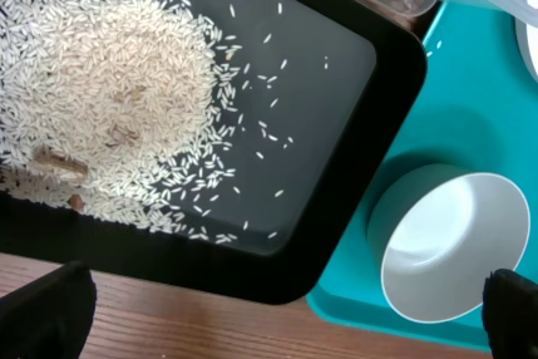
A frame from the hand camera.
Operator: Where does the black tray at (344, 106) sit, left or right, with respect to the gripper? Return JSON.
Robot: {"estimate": "right"}
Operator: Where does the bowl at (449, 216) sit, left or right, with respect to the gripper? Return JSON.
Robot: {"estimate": "right"}
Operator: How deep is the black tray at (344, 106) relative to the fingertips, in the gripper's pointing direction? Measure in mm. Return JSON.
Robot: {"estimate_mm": 184}
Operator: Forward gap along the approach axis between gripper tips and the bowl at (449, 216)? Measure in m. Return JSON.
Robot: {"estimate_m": 0.196}
